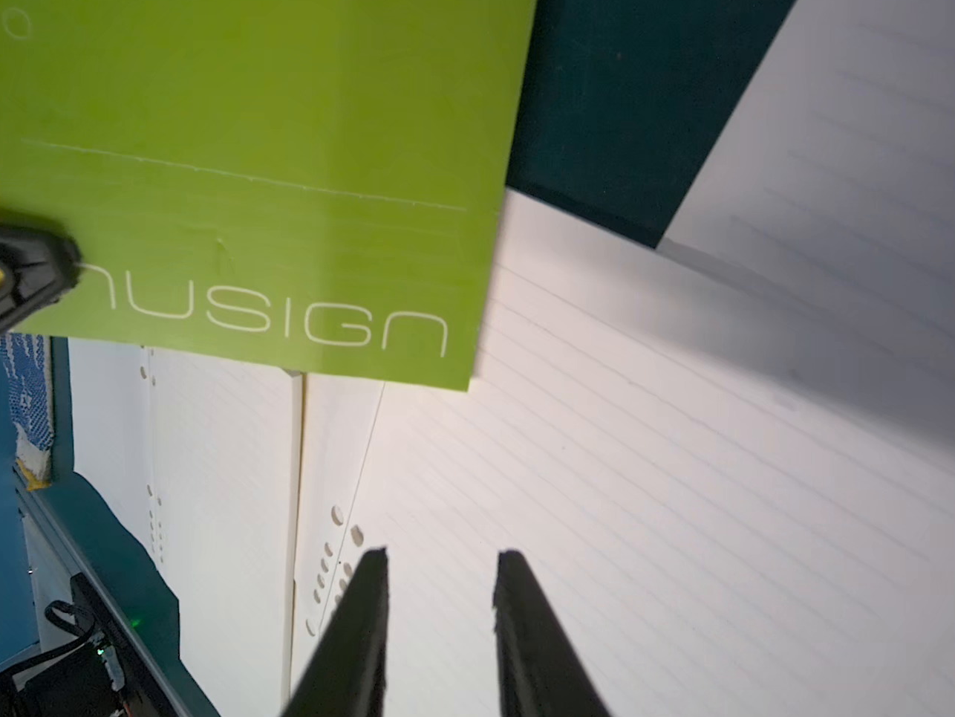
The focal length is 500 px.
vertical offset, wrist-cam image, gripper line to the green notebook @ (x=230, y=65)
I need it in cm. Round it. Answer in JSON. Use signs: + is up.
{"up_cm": 8}
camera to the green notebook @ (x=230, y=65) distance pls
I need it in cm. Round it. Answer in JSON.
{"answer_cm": 13}
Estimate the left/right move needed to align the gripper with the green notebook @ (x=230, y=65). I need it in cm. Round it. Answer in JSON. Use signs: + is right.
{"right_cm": -5}
